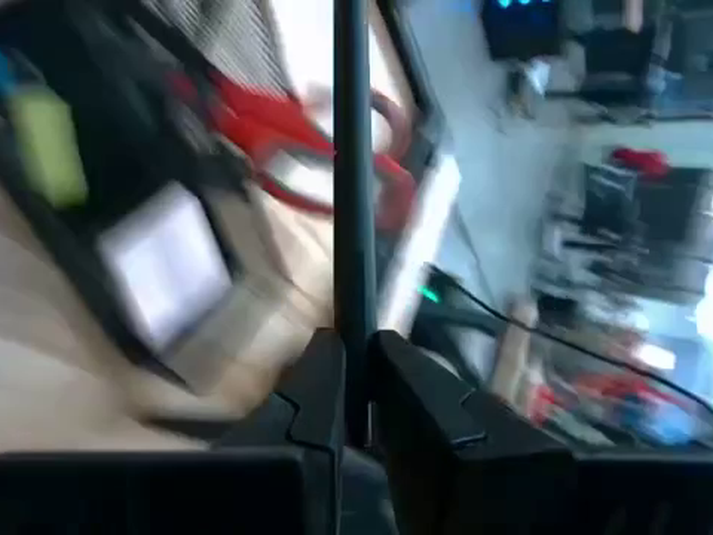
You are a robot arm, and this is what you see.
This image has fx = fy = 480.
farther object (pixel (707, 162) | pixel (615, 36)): pixel (707, 162)
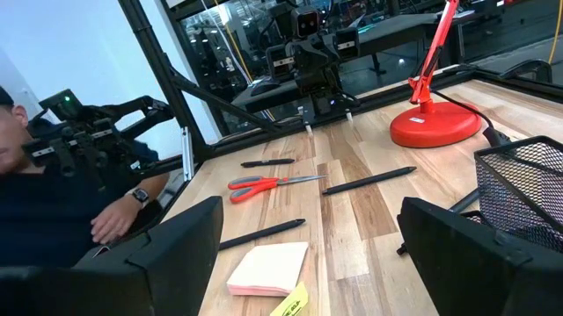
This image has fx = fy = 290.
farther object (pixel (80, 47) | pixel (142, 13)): pixel (80, 47)
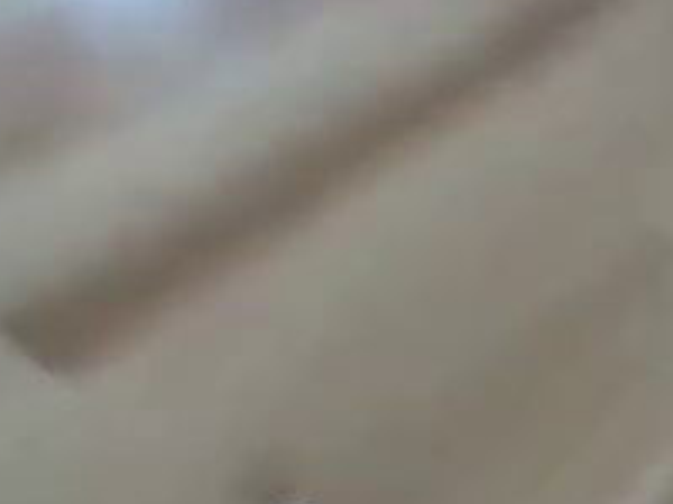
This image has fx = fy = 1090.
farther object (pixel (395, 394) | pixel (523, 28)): pixel (523, 28)
